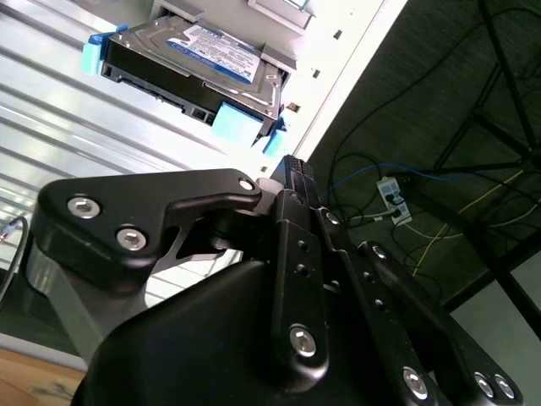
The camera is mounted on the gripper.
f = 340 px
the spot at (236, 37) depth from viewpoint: 12 in.
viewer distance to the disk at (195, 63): 8 in.
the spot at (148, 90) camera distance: 8 in.
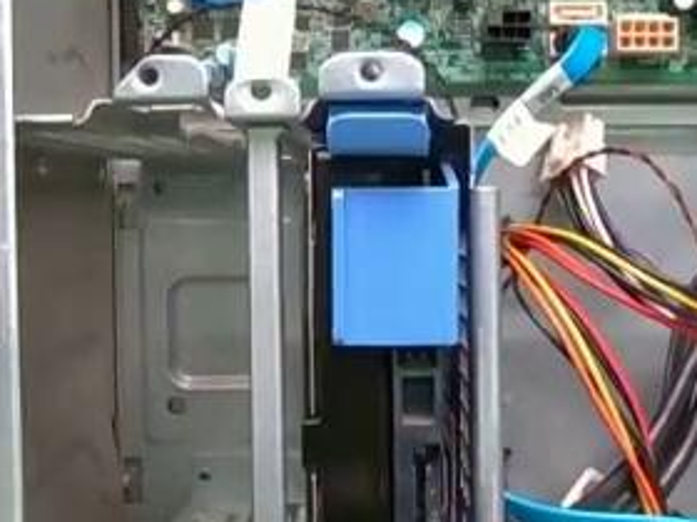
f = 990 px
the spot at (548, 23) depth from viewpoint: 12 in.
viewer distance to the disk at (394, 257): 6 in.
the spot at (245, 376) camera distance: 13 in.
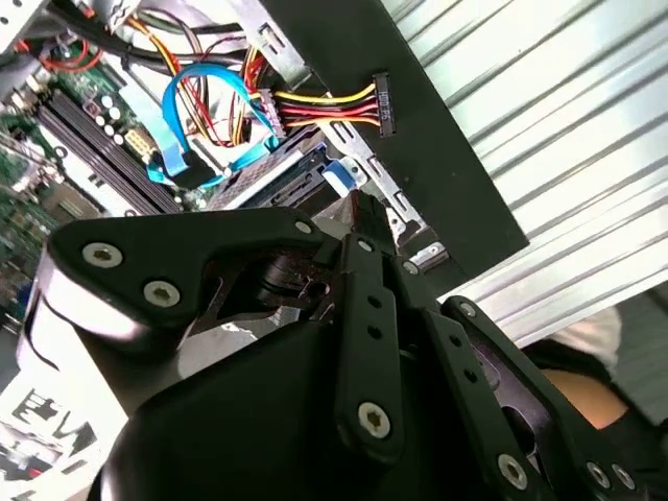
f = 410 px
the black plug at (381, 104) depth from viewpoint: 6 in.
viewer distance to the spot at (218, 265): 4 in.
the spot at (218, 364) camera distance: 3 in.
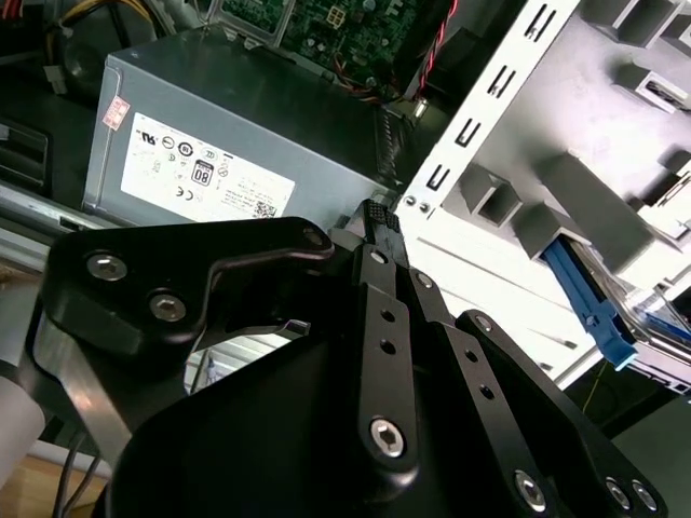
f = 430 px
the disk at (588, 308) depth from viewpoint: 11 in.
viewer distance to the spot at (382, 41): 11 in.
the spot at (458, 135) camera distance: 7 in.
